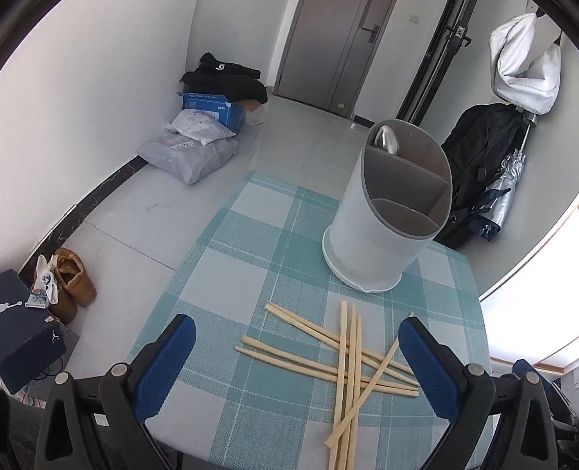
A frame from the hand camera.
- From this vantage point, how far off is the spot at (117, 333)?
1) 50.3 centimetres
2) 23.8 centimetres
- 1) 50.3 centimetres
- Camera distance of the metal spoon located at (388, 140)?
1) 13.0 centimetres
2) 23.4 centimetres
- 2) 23.4 centimetres
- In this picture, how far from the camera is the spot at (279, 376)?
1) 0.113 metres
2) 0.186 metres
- 2) 0.186 metres
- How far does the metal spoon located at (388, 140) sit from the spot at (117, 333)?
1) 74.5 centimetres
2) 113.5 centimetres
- 1) 74.5 centimetres
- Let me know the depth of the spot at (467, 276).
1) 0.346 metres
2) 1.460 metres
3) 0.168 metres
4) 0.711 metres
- 1) 0.346 metres
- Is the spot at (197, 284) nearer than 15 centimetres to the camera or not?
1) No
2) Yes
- 1) No
